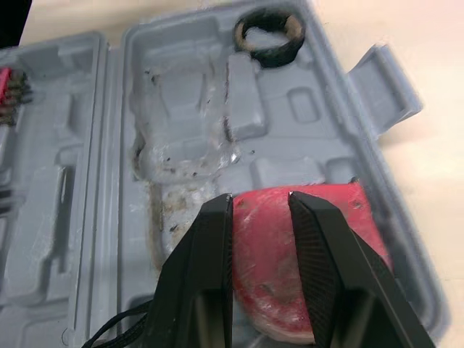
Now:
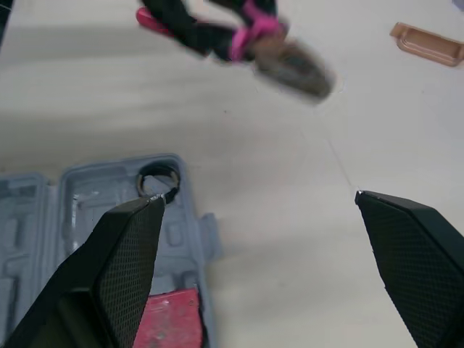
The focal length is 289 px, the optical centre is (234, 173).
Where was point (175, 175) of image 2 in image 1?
[296, 19]
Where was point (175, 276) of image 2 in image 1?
[319, 163]
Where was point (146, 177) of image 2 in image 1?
[248, 29]
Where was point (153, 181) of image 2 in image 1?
[259, 34]
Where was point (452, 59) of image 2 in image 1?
out of view
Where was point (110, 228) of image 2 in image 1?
on the gripper
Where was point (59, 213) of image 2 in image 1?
[125, 82]
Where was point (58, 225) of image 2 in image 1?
[124, 97]
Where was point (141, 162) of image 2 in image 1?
[240, 8]
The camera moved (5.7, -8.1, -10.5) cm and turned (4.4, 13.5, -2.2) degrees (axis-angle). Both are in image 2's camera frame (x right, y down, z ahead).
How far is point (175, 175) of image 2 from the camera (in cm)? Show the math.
Match in image 1: (296, 19)
Lens distortion: small
With the camera's turn undone = (296, 19) rotated by (-4.4, -13.5, 2.2) degrees = (231, 51)
Parallax in y = 51 - 175 = -124 px
Pixels from centre = 51 - 173 = -122 px
Depth = (focal length · move down - pixels from centre · move ahead) / parallax = (289 · (-8.1) - (-122) · (-10.5)) / (-124) = (-2340.9 - 1281) / (-124) = -3621.9 / (-124) = 29.2 cm
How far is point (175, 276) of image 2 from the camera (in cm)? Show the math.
Match in image 1: (319, 163)
Lens distortion: small
With the camera's turn undone = (319, 163) rotated by (-4.4, -13.5, 2.2) degrees = (248, 187)
Parallax in y = 187 - 276 = -89 px
Pixels from centre = 187 - 173 = 14 px
Depth = (focal length · move down - pixels from centre · move ahead) / parallax = (289 · (-8.1) - 14 · (-10.5)) / (-89) = (-2340.9 - (-147)) / (-89) = -2193.9 / (-89) = 24.7 cm
